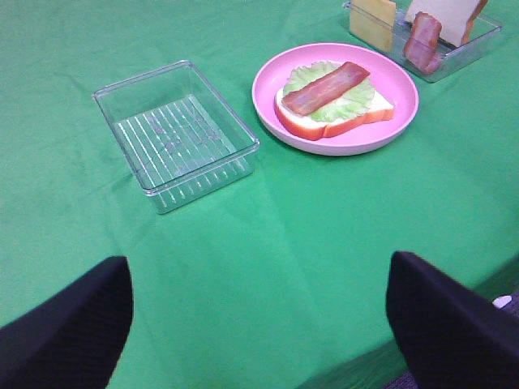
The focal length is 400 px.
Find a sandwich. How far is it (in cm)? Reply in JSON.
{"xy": [327, 99], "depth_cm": 50.7}
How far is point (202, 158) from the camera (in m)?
0.483
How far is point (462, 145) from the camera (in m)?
0.490
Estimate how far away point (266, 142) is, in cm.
50.2
